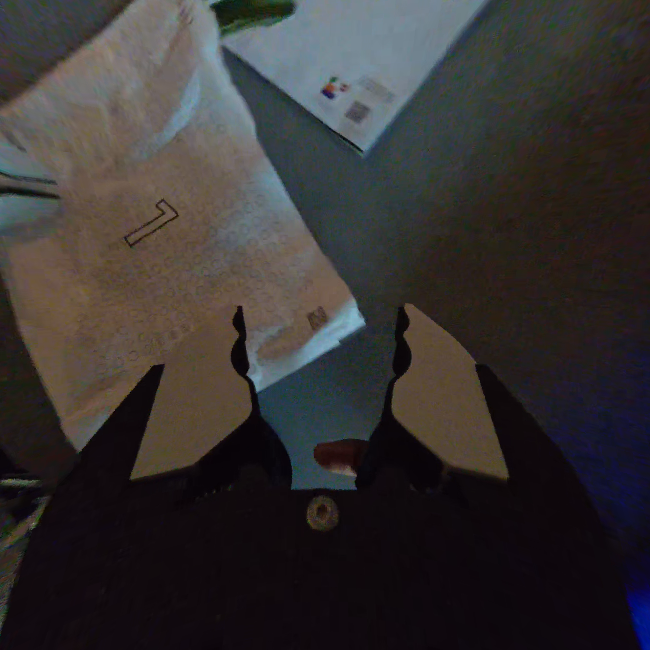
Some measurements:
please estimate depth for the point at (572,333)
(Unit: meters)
0.163 m
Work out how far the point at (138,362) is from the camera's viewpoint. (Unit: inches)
7.1 in
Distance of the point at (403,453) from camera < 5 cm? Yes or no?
No
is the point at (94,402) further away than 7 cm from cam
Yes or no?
Yes
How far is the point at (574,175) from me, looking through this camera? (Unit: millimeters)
163 mm
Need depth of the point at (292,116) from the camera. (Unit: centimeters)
17.6 cm
